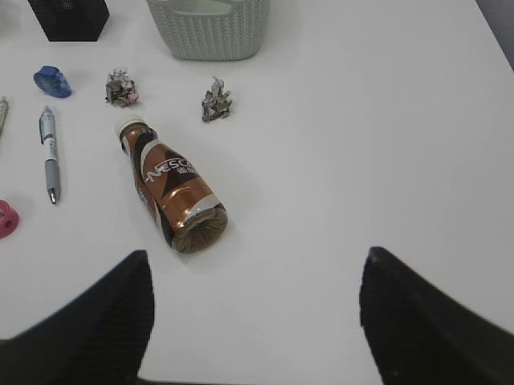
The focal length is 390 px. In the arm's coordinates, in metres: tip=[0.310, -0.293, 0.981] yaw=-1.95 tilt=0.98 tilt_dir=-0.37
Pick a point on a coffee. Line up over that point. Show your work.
Coffee: at (170, 187)
Where the gripper would land: (256, 358)
Gap right in the image ~ -0.071 m
Gap up in the image ~ 0.130 m
Image right, in the arm's axes = (cos(yaw), sin(yaw)) = (cos(-1.95), sin(-1.95)) = (-0.370, -0.929)
Image up, in the arm's axes = (-sin(yaw), cos(yaw)) = (0.929, -0.370)
Move = gap right * image right + gap up * image up = -0.071 * (-0.370, -0.929) + 0.130 * (0.929, -0.370) = (0.147, 0.018) m
New position = tip + move = (0.310, -0.293) + (0.147, 0.018) = (0.457, -0.275) m
Distance to move = sqrt(0.147**2 + 0.018**2) = 0.148 m
Lined up before moving (within 0.02 m)? 0.148 >= 0.02, so no
